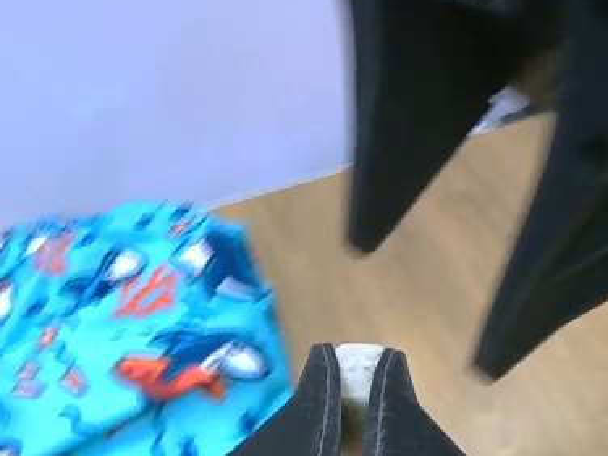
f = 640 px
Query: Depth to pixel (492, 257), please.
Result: 18.1 in
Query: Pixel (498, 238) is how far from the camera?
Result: 18.6 in
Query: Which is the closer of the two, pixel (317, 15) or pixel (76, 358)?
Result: pixel (76, 358)
